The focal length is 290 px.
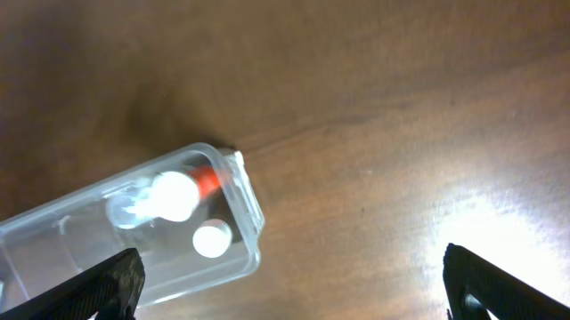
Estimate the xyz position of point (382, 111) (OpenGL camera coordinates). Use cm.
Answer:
(11.5, 5.5, -33.3)

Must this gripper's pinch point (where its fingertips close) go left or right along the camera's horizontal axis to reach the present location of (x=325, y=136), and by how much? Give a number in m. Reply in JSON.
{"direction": "right", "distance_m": 0.051}

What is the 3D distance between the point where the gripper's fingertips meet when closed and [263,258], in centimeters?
29.6

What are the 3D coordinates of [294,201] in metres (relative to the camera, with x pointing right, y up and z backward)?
(0.015, -0.053, -0.359)

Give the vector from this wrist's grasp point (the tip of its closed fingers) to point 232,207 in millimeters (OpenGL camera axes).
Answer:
(-48, -11, -180)

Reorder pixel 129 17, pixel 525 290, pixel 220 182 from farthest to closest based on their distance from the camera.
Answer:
pixel 129 17 > pixel 220 182 > pixel 525 290

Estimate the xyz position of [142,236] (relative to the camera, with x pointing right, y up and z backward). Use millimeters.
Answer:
(-192, -106, -393)

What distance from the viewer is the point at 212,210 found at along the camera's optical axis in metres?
0.290

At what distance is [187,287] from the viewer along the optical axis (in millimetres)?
390

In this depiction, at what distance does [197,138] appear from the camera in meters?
0.367

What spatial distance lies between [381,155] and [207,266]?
0.263m

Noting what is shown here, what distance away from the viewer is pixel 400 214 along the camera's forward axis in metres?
0.345

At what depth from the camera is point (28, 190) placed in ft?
1.340

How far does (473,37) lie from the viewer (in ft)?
1.020

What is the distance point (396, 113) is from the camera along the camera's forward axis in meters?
0.331

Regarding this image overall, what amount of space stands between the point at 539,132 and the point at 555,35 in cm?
10.1

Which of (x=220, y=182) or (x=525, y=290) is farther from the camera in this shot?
(x=220, y=182)

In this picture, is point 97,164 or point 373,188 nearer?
point 373,188

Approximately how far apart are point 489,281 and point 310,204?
28.8cm

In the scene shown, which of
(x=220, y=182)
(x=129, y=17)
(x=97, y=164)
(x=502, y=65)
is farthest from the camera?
(x=97, y=164)

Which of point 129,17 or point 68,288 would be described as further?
point 129,17

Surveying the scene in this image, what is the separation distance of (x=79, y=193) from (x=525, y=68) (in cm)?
56.9

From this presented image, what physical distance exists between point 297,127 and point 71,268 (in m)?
0.385

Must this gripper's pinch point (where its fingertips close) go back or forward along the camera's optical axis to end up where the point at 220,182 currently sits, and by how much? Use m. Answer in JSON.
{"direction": "forward", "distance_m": 0.176}

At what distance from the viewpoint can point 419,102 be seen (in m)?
0.326

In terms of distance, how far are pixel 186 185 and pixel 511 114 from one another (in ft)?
1.136

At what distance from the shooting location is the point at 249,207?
1.060ft
